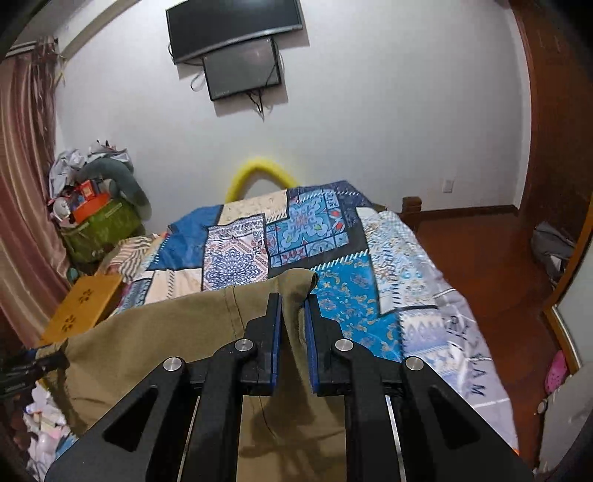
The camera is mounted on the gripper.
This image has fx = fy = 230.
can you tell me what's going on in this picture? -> a two-fingered black gripper is holding up a piece of khaki cloth in a bedroom, in front of a bed with a patchwork cover and screens on the wall.
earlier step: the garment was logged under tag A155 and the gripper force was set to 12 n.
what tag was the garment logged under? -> the garment was logged under tag A155.
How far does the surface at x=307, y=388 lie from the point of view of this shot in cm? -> 11.7
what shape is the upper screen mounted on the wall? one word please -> rectangular
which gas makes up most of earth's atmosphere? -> nitrogen
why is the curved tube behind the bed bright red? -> it's yellow, not red
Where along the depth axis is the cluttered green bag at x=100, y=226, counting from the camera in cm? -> 107.9
